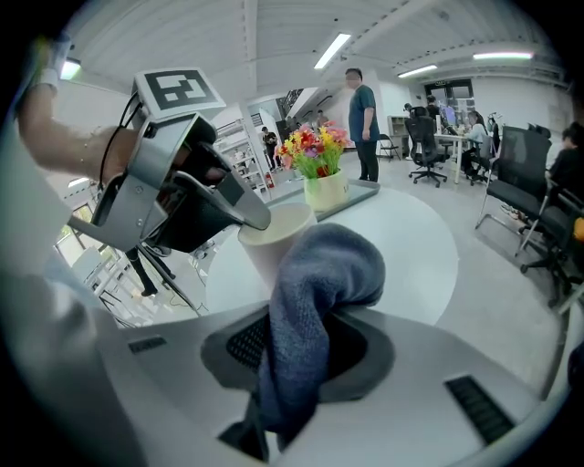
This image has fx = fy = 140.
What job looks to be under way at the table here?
It looks like a cup is being held by one gripper while another holds a cloth, perhaps to wipe it.
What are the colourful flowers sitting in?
The flowers are in a pale yellow-green pot.
For the log: distance between the blue towelling cloth @ (319, 275) and point (326, 105)?
~5.856 metres
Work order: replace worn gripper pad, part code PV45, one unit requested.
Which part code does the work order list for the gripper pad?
The work order lists part code PV45.
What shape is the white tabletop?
The tabletop is round.
how much further is point (201, 220) than the blue towelling cloth @ (319, 275) from the cam
~0.040 metres
